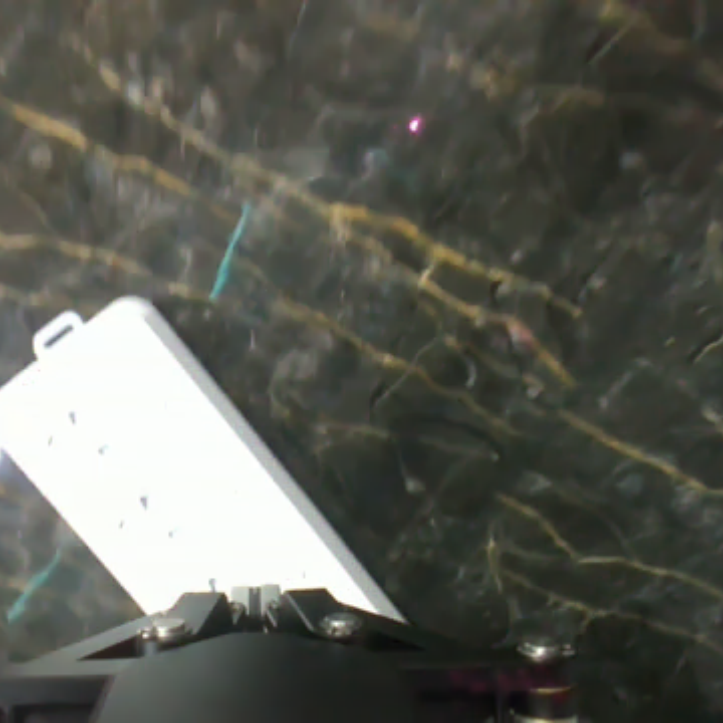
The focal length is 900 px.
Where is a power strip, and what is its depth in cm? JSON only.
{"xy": [157, 466], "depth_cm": 33.5}
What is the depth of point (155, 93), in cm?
33.4
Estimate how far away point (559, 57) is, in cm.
32.1
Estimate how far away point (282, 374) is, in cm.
35.5
